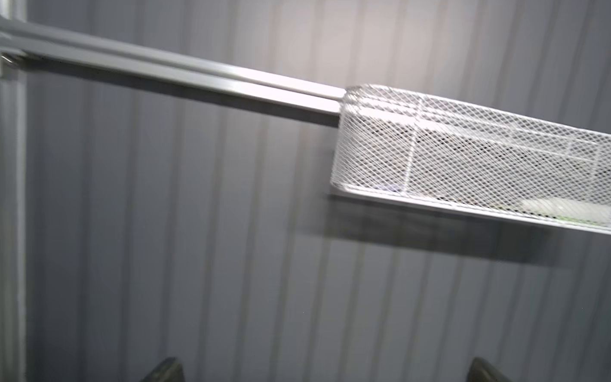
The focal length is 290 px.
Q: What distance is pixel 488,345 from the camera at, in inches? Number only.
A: 18.6
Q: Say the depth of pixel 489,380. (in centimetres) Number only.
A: 7.7
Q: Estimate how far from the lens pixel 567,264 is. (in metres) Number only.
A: 0.464
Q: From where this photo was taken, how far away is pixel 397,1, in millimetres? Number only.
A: 399
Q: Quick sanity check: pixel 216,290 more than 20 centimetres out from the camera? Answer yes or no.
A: Yes
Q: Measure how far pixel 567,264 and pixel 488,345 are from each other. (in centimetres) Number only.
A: 18.9
